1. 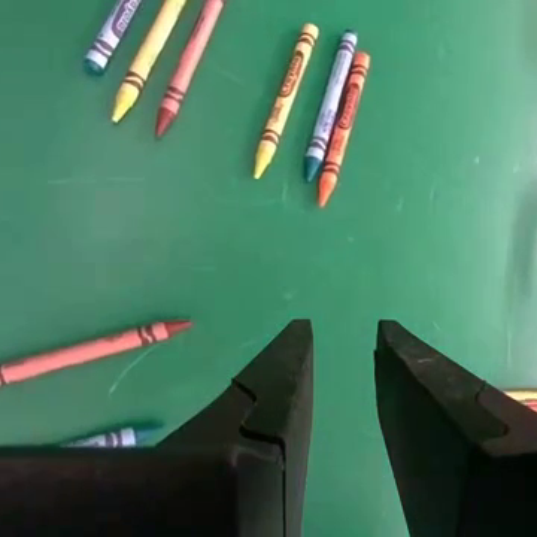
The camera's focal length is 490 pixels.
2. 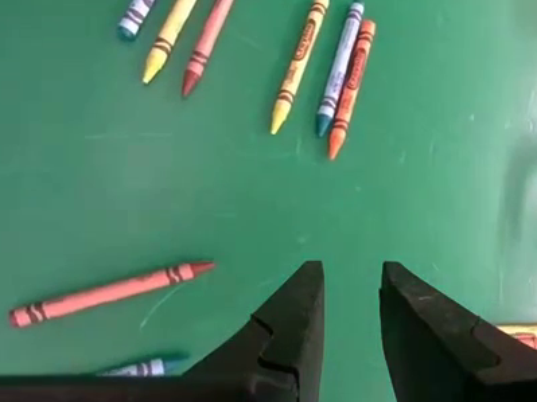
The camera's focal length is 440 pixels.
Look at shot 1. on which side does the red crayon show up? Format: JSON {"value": "left"}
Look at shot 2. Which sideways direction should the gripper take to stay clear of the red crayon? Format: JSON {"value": "right"}
